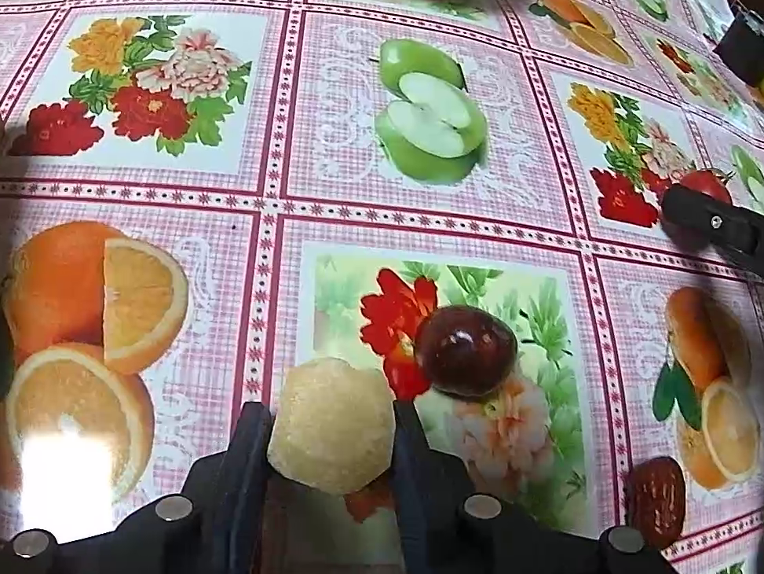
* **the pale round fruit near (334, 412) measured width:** 2.7 centimeters
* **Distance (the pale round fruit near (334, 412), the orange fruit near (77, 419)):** 7.4 centimeters
